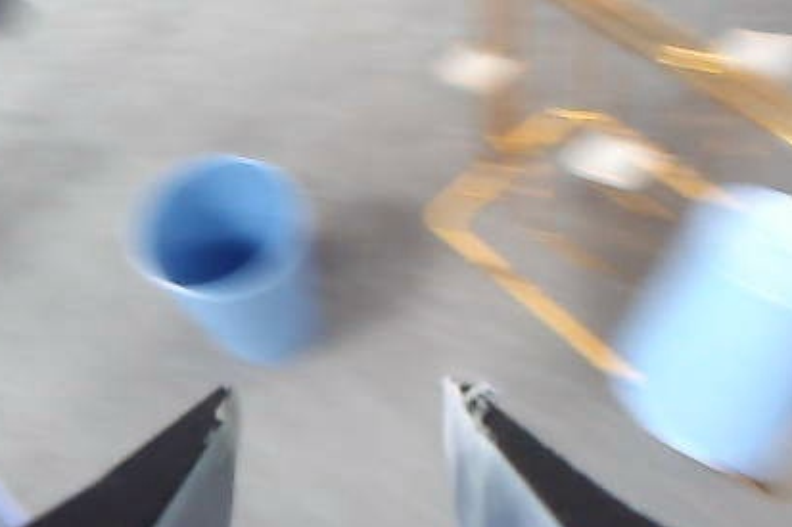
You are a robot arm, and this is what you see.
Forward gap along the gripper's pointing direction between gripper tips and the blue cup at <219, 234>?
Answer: 34.4 centimeters.
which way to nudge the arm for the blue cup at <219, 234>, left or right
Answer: Left, that's it.
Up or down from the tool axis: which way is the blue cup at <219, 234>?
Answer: The gripper should go down.
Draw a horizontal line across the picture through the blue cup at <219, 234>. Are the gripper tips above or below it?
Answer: In the picture, the gripper tips are below the blue cup at <219, 234>.
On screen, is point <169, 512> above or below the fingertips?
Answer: In the image, point <169, 512> is below the fingertips.
